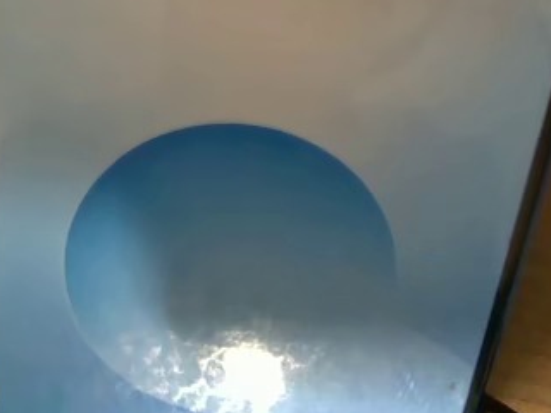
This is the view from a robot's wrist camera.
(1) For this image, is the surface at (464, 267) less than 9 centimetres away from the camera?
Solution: Yes
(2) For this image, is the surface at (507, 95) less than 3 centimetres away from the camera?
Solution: No
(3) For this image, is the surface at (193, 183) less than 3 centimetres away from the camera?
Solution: No
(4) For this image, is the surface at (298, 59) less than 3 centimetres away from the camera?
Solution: No
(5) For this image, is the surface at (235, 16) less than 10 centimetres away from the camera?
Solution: Yes
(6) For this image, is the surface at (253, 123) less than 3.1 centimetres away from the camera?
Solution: No
